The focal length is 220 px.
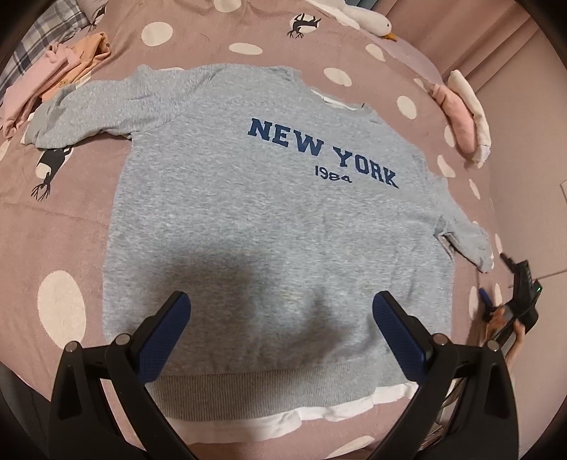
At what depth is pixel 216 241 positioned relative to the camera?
0.552 feet

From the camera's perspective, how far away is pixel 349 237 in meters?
0.210

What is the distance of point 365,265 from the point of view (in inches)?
7.88

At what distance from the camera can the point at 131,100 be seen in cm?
18.8

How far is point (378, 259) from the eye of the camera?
8.20 inches

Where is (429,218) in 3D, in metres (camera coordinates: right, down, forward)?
(0.215, -0.018, 0.268)

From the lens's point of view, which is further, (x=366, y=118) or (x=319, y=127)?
(x=366, y=118)

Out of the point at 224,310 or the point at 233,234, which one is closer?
the point at 224,310

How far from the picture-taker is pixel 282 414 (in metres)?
0.127

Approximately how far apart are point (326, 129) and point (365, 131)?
0.080 meters

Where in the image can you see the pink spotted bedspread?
(53, 219)

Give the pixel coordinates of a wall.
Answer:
[532,117]

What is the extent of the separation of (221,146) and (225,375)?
210 mm

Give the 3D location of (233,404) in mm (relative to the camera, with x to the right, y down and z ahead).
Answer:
(-37, 128, 119)

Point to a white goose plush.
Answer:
(365, 21)

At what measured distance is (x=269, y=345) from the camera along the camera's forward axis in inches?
5.81

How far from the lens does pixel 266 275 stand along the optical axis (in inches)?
6.59

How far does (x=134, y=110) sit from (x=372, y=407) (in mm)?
423

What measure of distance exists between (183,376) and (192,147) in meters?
0.205

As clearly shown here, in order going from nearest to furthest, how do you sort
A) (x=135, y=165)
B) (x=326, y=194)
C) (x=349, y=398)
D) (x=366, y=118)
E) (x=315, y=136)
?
(x=349, y=398) < (x=135, y=165) < (x=326, y=194) < (x=315, y=136) < (x=366, y=118)
